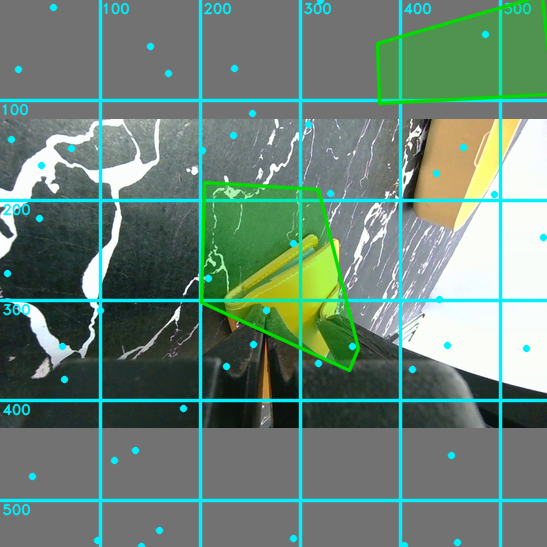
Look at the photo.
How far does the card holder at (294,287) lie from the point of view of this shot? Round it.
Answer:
16 cm
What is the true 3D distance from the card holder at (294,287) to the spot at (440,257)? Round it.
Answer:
50 cm
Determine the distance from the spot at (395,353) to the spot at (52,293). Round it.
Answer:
15 cm
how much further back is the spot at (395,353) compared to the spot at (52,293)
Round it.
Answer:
7 cm
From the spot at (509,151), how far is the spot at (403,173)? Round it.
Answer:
52 cm
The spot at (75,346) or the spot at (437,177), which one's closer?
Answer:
the spot at (75,346)
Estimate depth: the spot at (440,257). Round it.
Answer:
53 cm
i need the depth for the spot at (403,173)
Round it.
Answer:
23 cm
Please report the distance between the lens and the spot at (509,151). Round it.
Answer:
55 cm
